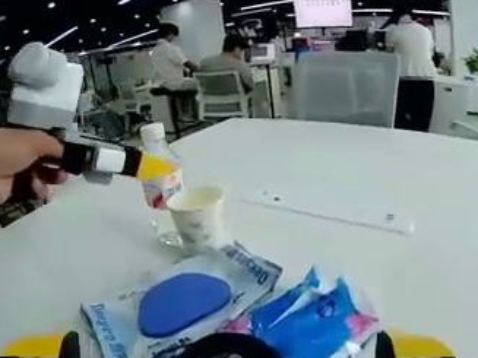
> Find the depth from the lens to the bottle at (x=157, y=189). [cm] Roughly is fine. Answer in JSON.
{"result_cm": 43}
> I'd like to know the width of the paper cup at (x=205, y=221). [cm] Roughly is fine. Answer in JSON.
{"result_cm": 6}
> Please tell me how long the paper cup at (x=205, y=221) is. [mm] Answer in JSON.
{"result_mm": 94}
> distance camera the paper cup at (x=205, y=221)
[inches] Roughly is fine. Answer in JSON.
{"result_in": 16}
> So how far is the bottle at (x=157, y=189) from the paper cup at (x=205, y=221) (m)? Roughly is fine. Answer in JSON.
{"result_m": 0.09}
